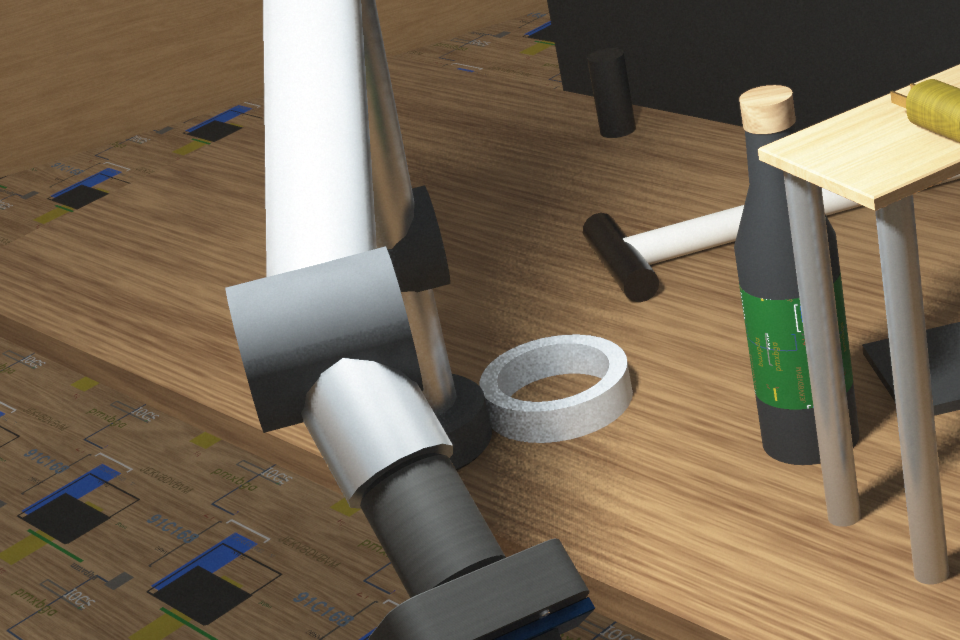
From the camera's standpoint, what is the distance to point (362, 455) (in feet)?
2.61

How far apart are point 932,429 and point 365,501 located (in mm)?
359

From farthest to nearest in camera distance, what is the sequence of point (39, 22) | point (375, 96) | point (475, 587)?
point (39, 22) → point (375, 96) → point (475, 587)

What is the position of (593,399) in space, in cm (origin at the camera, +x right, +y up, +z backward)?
(7.3, -5.1, -126.2)

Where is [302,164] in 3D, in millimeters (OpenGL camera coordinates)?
(-80, 70, -876)

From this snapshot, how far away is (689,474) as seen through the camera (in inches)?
47.45

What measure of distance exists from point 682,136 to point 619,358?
1.376ft

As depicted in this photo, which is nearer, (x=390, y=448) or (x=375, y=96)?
(x=390, y=448)

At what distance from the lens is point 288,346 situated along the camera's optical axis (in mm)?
805

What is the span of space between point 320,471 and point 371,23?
35.8 cm

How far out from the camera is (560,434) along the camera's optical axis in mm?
1266

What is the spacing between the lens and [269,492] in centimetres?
287.4

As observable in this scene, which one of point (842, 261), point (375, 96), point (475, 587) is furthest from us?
point (842, 261)

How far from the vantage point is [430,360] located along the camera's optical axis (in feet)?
4.07

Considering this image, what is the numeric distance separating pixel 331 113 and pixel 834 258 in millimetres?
371

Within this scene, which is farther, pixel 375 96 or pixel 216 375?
pixel 216 375

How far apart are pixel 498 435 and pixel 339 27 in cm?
41.7

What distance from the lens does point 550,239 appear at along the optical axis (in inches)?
60.60

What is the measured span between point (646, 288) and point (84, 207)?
61.5cm

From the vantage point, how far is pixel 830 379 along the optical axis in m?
1.08

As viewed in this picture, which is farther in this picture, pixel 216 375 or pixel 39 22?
pixel 39 22

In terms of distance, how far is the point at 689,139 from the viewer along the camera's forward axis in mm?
1661

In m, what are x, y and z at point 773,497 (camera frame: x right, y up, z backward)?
(0.175, -0.106, -1.166)
